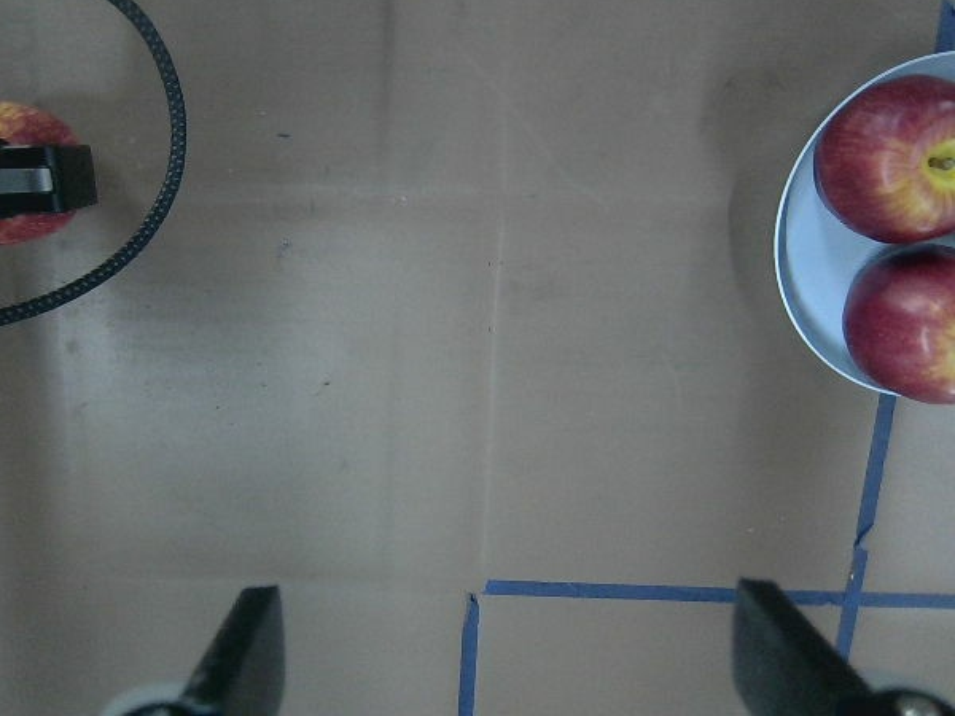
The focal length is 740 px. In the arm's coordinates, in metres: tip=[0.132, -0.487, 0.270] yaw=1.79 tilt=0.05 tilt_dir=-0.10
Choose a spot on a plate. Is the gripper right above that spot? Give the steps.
Plate: pixel (818, 255)
Where the gripper would land: (477, 360)
Gap right in the picture ~ 0.190 m
Gap up in the picture ~ 0.056 m
Picture right, in the arm's axes = (cos(yaw), sin(yaw)) = (cos(1.79), sin(1.79)) = (-0.217, 0.976)
Picture up, in the arm's axes = (-sin(yaw), cos(yaw)) = (-0.976, -0.217)
Move = gap right * picture right + gap up * picture up = 0.190 * (-0.217, 0.976) + 0.056 * (-0.976, -0.217) = (-0.096, 0.173) m
New position = tip + move = (0.132, -0.487) + (-0.096, 0.173) = (0.036, -0.314) m
Distance to move = sqrt((-0.096)**2 + 0.173**2) = 0.198 m
Lined up (within 0.02 m)? 0.198 >= 0.02, so no
